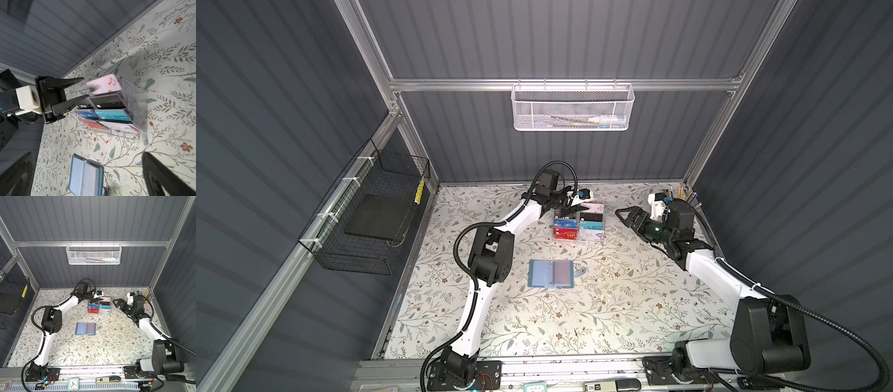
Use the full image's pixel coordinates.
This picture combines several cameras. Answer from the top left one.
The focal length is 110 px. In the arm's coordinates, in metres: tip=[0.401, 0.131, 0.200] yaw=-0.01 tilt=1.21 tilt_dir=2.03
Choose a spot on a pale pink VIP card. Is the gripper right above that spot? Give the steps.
Pale pink VIP card: pixel (104, 83)
Spot straight below the gripper: (166, 159)
Error right in the picture ≈ -0.038 m
Error up in the picture ≈ 0.130 m
Picture right, in the arm's axes = (cos(yaw), sin(yaw)) = (cos(-0.01), sin(-0.01)) = (1.000, -0.010)
Picture up, in the arm's axes = (-sin(yaw), cos(yaw)) = (0.010, 1.000)
Move = error right × picture right + error up × picture up = -0.038 × (1.000, -0.010) + 0.130 × (0.010, 1.000) = (-0.037, 0.130) m
Goal = tip + move = (0.401, 0.131) + (-0.037, 0.130) = (0.364, 0.261) m
Distance to move = √((-0.037)² + 0.130²) = 0.135 m
Lined up (within 0.02 m)? 0.135 ≥ 0.02, so no
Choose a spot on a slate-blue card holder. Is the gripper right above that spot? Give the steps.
Slate-blue card holder: pixel (84, 176)
Spot straight below the gripper: (166, 159)
Error right in the picture ≈ -0.230 m
Error up in the picture ≈ -0.037 m
Picture right, in the arm's axes = (cos(yaw), sin(yaw)) = (cos(-0.01), sin(-0.01)) = (1.000, -0.010)
Picture up, in the arm's axes = (-sin(yaw), cos(yaw)) = (0.010, 1.000)
Move = error right × picture right + error up × picture up = -0.230 × (1.000, -0.010) + (-0.037) × (0.010, 1.000) = (-0.230, -0.035) m
Goal = tip + move = (0.401, 0.131) + (-0.230, -0.035) = (0.171, 0.096) m
Distance to move = √((-0.230)² + (-0.035)²) = 0.233 m
Lined up (within 0.02 m)? 0.233 ≥ 0.02, so no
